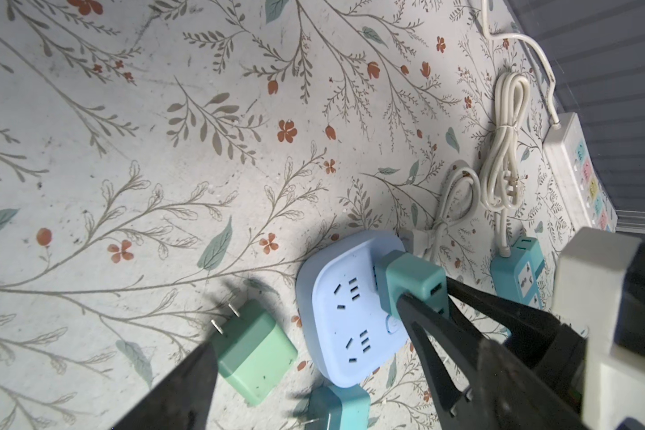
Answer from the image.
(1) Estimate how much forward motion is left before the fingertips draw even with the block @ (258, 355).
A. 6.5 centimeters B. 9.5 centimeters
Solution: A. 6.5 centimeters
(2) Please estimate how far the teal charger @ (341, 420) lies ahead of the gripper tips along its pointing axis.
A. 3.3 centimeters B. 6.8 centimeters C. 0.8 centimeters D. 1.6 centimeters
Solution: B. 6.8 centimeters
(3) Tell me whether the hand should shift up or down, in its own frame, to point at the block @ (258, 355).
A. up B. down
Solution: B. down
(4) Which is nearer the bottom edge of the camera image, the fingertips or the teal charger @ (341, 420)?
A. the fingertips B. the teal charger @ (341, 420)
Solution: B. the teal charger @ (341, 420)
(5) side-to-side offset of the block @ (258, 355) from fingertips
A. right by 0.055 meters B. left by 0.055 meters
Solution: B. left by 0.055 meters
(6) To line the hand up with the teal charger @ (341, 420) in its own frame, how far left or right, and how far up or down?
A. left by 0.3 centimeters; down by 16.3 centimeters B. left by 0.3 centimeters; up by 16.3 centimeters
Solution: A. left by 0.3 centimeters; down by 16.3 centimeters
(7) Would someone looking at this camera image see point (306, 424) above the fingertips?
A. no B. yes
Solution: A. no
